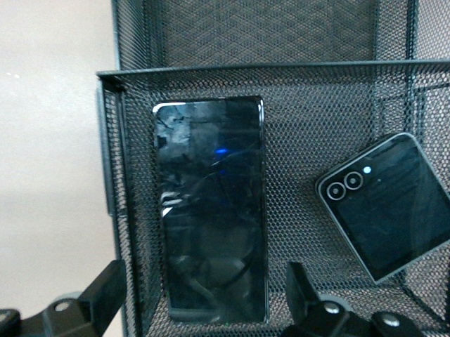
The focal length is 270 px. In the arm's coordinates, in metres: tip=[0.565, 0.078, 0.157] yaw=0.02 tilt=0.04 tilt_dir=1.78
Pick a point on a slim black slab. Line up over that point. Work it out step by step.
Slim black slab: at (211, 211)
Spot straight below the gripper: (211, 250)
Offset right in the picture ≈ 0.001 m
Offset up in the picture ≈ 0.029 m
Picture right, in the arm's axes = (cos(yaw), sin(yaw)) = (cos(0.02), sin(0.02)) = (1.000, 0.020)
Picture up, in the arm's axes = (-sin(yaw), cos(yaw)) = (-0.020, 1.000)
Move = offset right × picture right + offset up × picture up = 0.001 × (1.000, 0.020) + 0.029 × (-0.020, 1.000) = (0.000, 0.029) m
Target = tip + move = (0.565, 0.078) + (0.000, 0.029) = (0.565, 0.107) m
Length of the move = √(0.000² + 0.029²) = 0.029 m
Lined up before moving (within 0.02 m)? 0.029 ≥ 0.02, so no
